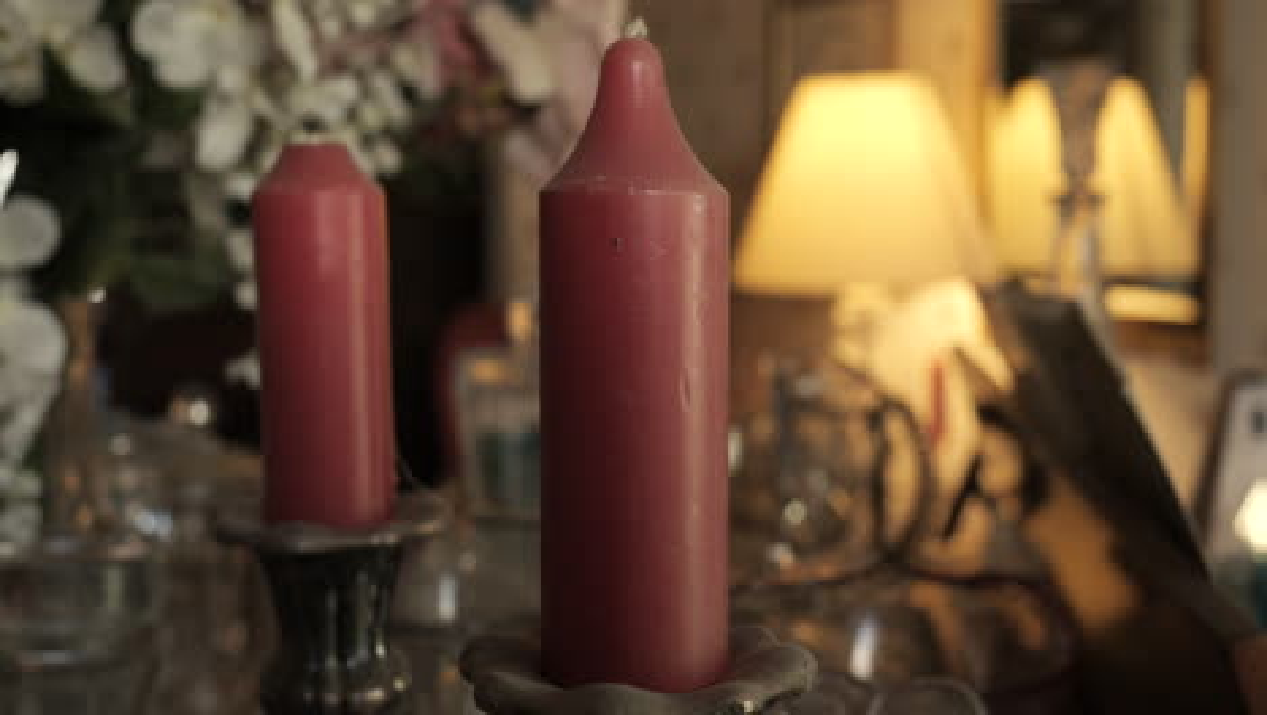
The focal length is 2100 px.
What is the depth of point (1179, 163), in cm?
185.0
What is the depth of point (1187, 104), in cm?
184.6
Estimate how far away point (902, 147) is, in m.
1.924
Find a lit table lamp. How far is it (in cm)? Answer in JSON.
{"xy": [848, 247], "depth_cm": 194.0}
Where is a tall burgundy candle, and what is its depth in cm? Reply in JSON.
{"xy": [634, 396], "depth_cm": 54.1}
